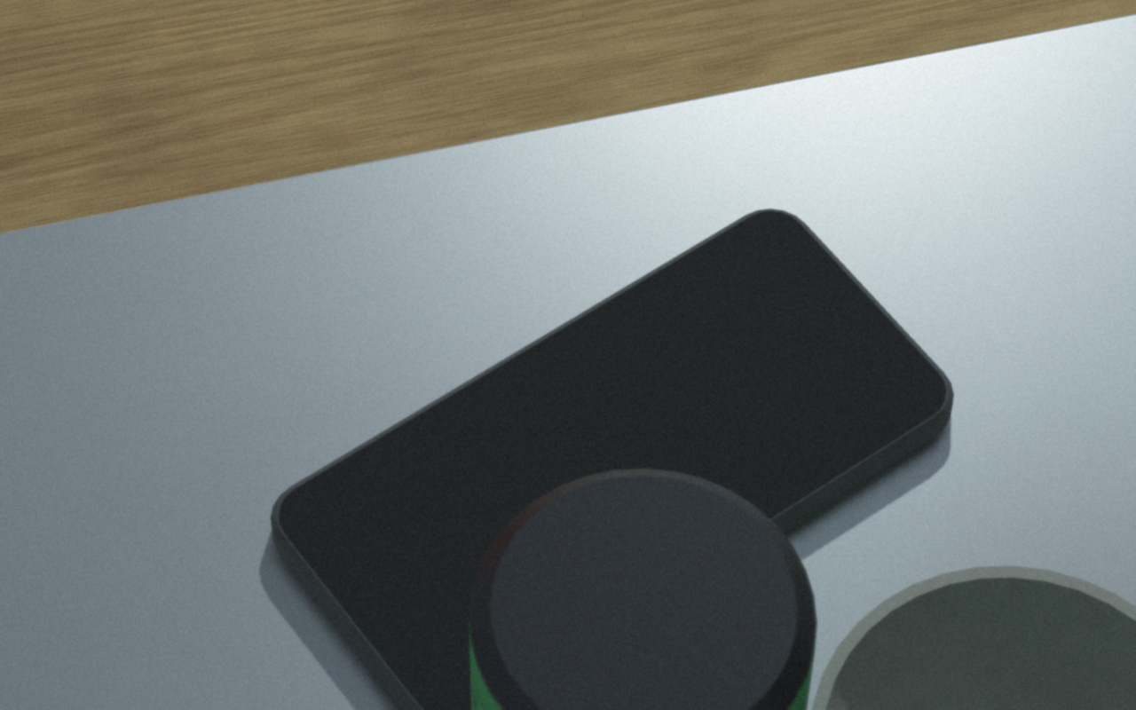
Query: What's the camera's distance to pixel [602, 408] in centimetres?
Result: 82.2
Query: what's the real distance pixel [351, 285] to pixel [464, 500]
In centimetres, please.
Result: 7.2
Query: From the camera, how far is the phone located at [604, 390] in centimetres?
Result: 82.5
Query: So how far away from us is pixel [1087, 590] in this picture in centimetres?
Result: 78.1
